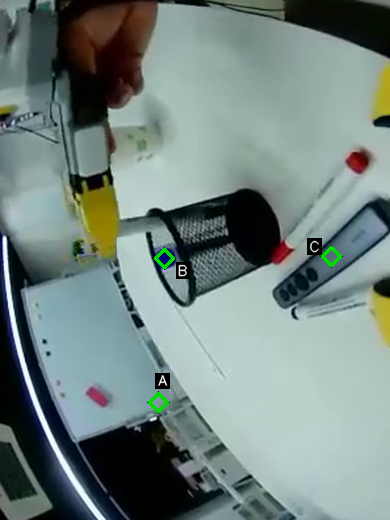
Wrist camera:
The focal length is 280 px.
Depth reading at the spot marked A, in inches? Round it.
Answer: 48 inches
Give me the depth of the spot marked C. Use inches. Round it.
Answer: 7 inches
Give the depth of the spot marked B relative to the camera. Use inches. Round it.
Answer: 8 inches
